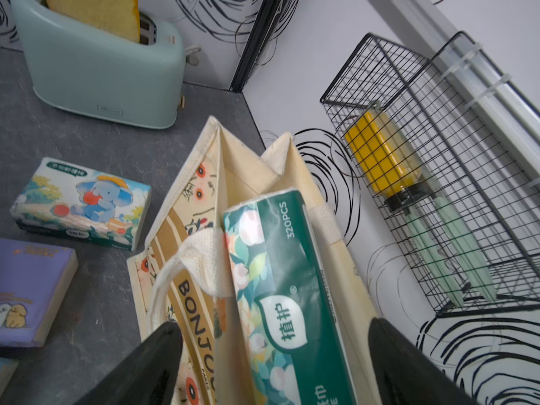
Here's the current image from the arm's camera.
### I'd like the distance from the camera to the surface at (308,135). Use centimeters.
~58 centimeters

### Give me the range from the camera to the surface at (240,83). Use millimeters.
~739 millimeters

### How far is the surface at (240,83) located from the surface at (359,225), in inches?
~22 inches

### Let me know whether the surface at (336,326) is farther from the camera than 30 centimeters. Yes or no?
no

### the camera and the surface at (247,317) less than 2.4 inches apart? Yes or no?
no

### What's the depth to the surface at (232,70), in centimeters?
~71 centimeters

